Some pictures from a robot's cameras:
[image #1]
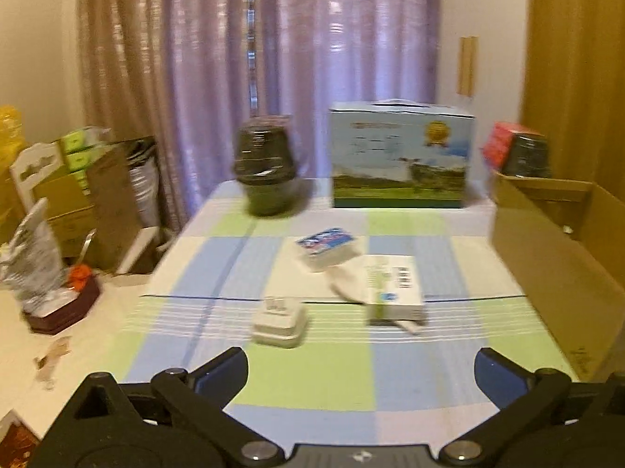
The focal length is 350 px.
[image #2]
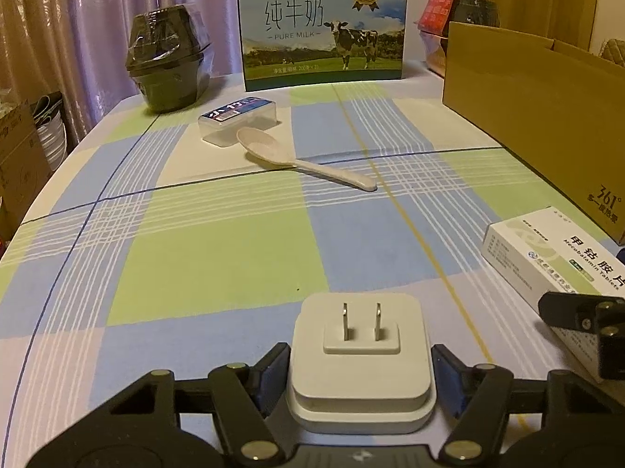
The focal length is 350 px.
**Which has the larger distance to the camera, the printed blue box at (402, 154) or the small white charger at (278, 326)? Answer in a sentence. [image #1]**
It would be the printed blue box.

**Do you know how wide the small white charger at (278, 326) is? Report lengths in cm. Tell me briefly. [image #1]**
Best guess: 6.7 centimetres.

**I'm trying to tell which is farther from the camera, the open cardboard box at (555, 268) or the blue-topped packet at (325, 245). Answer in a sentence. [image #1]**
The blue-topped packet is deeper.

